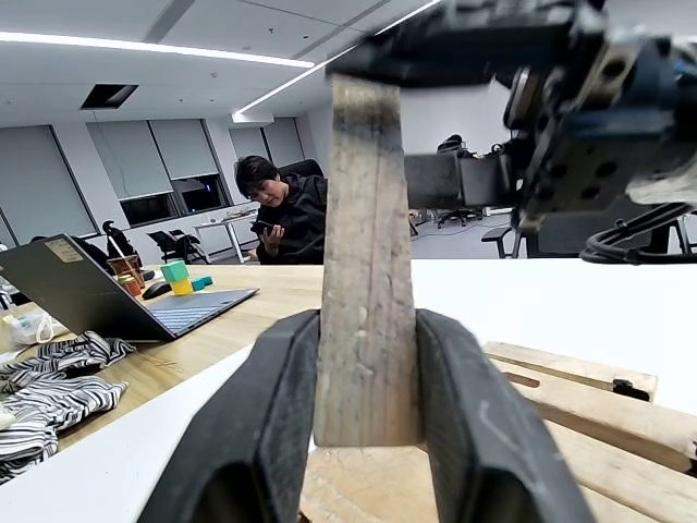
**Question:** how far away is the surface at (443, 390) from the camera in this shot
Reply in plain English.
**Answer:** Maybe 6.5cm.

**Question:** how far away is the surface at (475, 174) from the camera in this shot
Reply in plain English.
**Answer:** Maybe 17.4cm.

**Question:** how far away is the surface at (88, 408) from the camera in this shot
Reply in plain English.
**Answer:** Maybe 40.5cm.

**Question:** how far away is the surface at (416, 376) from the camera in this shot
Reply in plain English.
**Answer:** Maybe 8.6cm.

